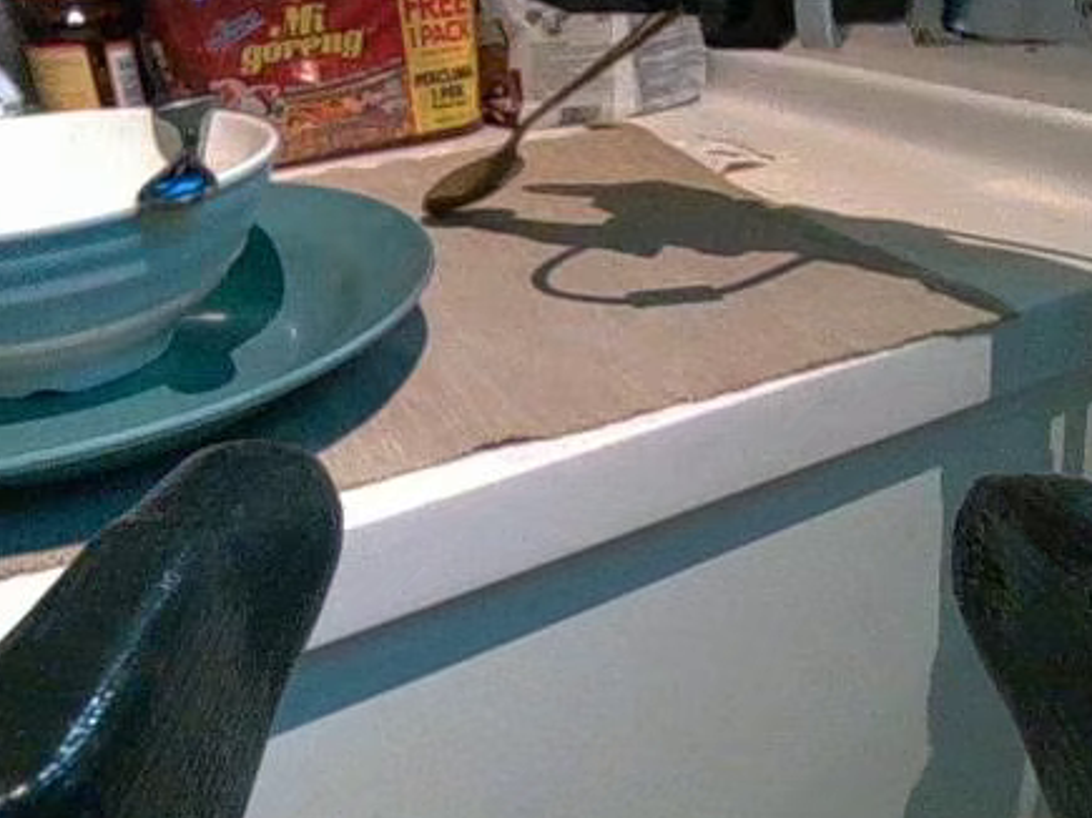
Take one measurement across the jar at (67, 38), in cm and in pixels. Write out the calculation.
Actual size: about 6.0 cm
Endpoints: (25, 45), (134, 29)
Size in the image = sqrt((134 - 25)^2 + (45 - 29)^2) = 110 px
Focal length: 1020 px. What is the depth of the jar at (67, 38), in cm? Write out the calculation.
Distance = focal length * actual size / size in the image = 1020 * 6.0 / 110 = 55.6 cm
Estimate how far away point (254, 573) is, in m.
0.083
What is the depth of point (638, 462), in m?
0.311
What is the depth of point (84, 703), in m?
0.061
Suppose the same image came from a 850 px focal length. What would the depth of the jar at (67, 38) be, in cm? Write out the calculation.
Distance = focal length * actual size / size in the image = 850 * 6.0 / 110 = 46.4 cm
